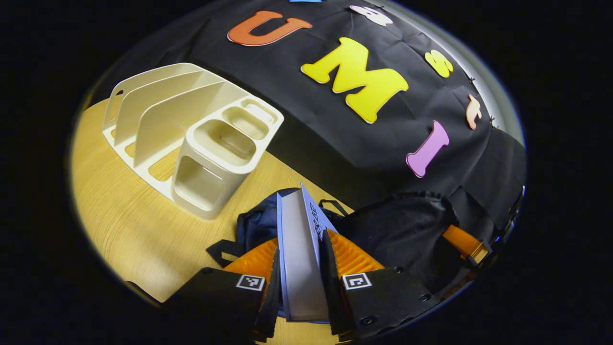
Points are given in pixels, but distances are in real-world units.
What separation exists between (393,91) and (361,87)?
14.6 centimetres

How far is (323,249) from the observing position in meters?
0.11

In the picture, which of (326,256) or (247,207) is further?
(247,207)

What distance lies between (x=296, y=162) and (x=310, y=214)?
459 millimetres

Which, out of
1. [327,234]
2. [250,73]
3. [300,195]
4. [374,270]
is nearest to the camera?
[374,270]

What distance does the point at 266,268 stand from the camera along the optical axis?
0.08 metres

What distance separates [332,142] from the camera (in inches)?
20.93

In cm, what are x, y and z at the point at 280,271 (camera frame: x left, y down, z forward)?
(1.8, 7.8, 8.5)

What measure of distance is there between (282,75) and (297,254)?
0.56 metres

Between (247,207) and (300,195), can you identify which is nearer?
(300,195)

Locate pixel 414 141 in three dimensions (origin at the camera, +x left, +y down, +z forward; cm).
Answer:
(-47.1, -16.2, 51.7)

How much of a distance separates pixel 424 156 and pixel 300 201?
67.0cm

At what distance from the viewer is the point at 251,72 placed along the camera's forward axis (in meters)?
0.39

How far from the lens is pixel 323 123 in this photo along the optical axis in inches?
19.67

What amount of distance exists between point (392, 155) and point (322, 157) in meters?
0.30

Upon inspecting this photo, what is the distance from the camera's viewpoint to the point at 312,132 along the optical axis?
0.51 metres

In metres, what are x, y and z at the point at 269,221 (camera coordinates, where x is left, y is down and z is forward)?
(0.064, 0.094, 0.252)

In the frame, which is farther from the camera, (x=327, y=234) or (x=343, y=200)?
(x=343, y=200)

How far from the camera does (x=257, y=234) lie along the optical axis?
224 mm

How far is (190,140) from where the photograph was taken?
0.14m

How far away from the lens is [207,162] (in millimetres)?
153

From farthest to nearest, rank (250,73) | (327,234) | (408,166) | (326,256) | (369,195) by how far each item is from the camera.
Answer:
(369,195)
(408,166)
(250,73)
(327,234)
(326,256)
